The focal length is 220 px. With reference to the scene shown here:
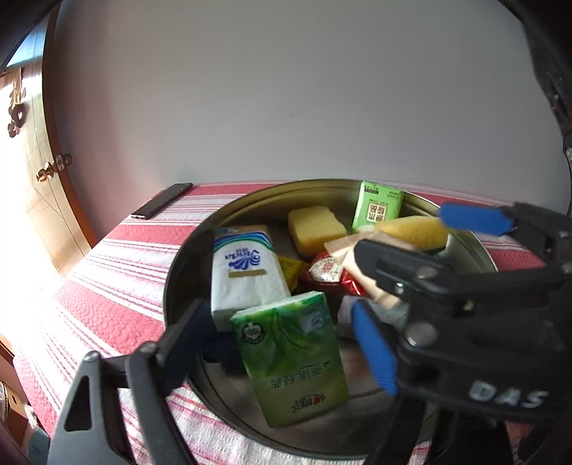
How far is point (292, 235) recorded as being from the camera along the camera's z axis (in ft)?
0.69

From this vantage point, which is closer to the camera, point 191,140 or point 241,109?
point 241,109

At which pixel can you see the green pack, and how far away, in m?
[291, 358], 0.095 m

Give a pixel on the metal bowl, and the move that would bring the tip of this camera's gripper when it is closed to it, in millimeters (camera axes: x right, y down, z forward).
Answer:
(186, 258), offset (-70, -24, 20)

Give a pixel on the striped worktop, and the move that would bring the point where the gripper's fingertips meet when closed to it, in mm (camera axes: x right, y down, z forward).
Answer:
(118, 286), offset (-203, 19, 84)

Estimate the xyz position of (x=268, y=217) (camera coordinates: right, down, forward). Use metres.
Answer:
(-0.012, -0.026, 0.219)

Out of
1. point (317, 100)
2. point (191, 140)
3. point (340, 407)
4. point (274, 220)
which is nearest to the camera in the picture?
point (340, 407)

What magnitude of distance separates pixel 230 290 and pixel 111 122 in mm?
616

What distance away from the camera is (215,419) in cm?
10.5

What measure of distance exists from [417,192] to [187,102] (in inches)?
19.09

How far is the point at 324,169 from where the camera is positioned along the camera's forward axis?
1.297 ft

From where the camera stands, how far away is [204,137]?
0.39m

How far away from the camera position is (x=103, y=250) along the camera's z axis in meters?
0.29

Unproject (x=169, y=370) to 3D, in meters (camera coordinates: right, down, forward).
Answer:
(-0.042, 0.048, 0.065)

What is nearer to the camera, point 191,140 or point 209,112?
point 209,112

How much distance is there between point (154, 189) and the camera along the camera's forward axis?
19.58 inches

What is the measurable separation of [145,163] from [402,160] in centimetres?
58.8

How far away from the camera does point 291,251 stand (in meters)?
0.21

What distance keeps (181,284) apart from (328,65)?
1.255 feet

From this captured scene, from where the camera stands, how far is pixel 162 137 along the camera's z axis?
0.41m
